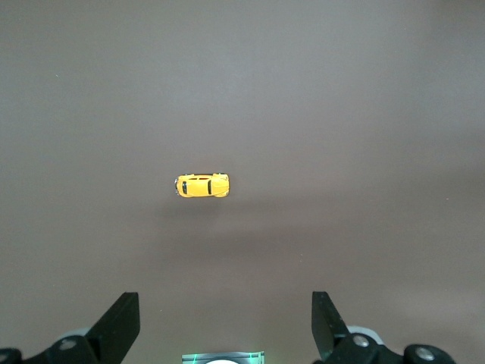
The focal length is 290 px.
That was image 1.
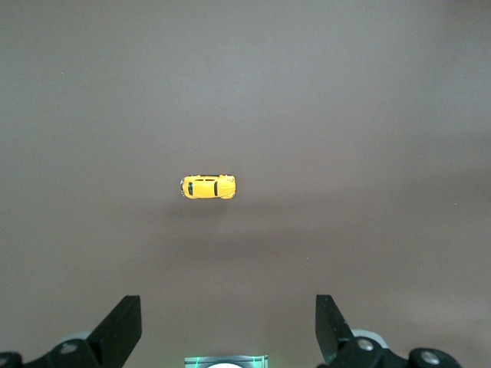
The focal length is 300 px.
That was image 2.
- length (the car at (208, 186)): 10.8 centimeters
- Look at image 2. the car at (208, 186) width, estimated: 4.4 centimeters
